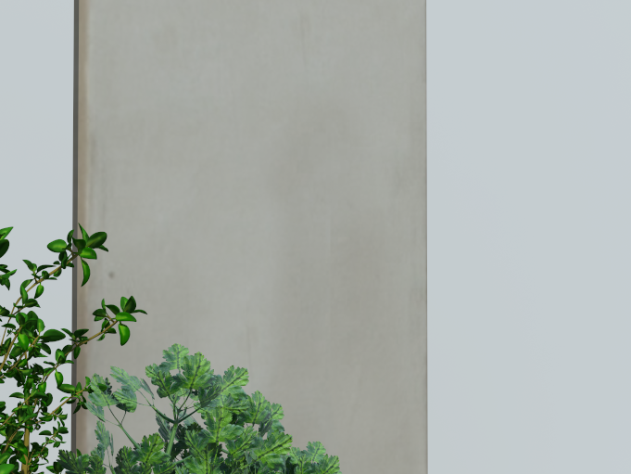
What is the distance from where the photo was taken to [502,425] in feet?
5.83

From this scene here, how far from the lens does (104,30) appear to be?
1214mm

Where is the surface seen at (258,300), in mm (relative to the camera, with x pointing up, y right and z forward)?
(-103, -93, 1373)

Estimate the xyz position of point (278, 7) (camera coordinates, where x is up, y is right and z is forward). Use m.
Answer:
(0.39, -0.06, 1.35)

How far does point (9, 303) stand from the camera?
1.27 meters

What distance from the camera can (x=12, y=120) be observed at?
125cm

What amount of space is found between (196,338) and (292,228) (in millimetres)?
239

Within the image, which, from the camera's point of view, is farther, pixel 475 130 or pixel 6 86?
pixel 475 130

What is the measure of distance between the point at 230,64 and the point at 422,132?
40 cm

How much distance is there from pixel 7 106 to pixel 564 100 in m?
1.19

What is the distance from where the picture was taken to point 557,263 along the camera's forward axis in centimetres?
183

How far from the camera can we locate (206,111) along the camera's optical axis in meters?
1.30

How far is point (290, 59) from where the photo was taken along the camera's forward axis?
1.37 m

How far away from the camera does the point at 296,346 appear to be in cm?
141

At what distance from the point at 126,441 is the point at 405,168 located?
66 centimetres

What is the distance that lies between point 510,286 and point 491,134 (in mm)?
328

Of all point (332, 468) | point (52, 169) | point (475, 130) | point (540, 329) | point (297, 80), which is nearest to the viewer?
point (332, 468)

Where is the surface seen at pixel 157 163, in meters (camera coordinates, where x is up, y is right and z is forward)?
(0.11, -0.25, 1.27)

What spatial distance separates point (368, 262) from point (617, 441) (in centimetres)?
90

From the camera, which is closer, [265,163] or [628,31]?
[265,163]

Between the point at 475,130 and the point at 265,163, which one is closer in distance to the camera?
the point at 265,163

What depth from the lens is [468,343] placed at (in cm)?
172

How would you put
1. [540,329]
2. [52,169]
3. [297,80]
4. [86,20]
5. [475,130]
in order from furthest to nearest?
[540,329] → [475,130] → [297,80] → [52,169] → [86,20]
